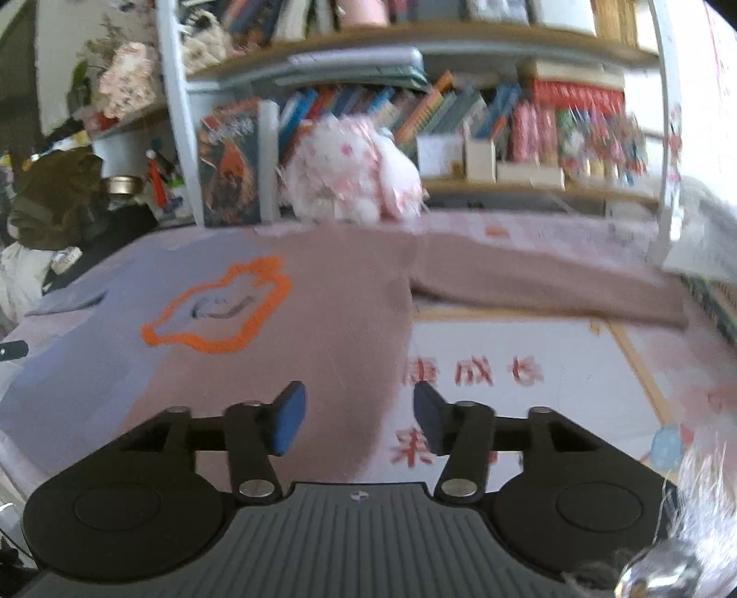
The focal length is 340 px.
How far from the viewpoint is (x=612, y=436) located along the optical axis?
15.4cm

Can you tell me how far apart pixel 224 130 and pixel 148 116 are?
0.37 meters

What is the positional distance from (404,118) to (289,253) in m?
0.37

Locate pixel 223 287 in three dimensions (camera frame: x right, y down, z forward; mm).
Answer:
(-151, -21, 369)

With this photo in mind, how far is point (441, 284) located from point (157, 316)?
0.30m

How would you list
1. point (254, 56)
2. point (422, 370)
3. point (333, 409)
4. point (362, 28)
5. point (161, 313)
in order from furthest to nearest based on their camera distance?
point (254, 56) → point (362, 28) → point (161, 313) → point (422, 370) → point (333, 409)

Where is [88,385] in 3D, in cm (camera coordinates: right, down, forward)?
(-24.4, 7.2, 23.7)

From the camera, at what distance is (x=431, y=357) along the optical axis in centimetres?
24.4

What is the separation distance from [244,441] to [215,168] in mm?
640

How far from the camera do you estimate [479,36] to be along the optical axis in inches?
16.58

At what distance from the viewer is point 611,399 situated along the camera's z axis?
0.581 ft

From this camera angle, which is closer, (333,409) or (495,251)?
(333,409)

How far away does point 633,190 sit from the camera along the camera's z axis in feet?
1.54

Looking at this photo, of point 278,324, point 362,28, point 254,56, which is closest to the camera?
point 278,324

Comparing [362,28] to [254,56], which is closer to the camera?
[362,28]

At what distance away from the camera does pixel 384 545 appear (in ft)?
0.14

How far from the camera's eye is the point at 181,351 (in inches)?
10.57

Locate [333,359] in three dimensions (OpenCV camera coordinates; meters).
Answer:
(-0.016, 0.037, 0.242)

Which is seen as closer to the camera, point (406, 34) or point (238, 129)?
point (406, 34)

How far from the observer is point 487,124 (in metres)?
0.53

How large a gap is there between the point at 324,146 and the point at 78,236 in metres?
0.59

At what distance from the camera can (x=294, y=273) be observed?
1.212ft

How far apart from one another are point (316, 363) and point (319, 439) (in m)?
0.07
